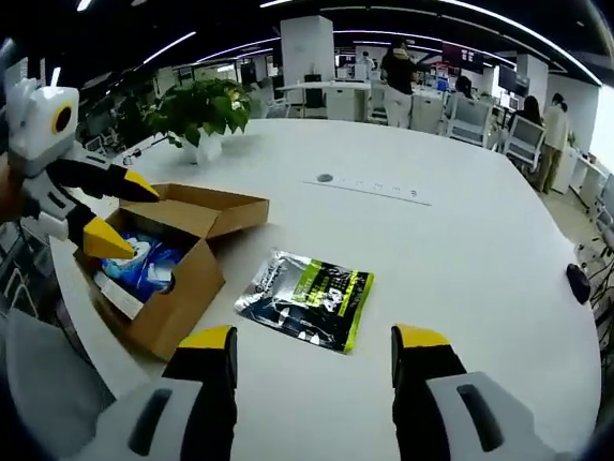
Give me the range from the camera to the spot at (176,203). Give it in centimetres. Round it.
It's 46 cm away.
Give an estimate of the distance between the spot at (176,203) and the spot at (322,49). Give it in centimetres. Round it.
About 563 cm, straight-line.
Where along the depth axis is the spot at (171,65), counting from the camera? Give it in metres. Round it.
Estimated at 4.17 m.
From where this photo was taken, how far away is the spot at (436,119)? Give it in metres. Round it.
About 2.22 m from the camera.
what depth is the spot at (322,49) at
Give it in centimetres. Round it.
Looks like 411 cm.
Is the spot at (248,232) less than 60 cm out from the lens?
yes
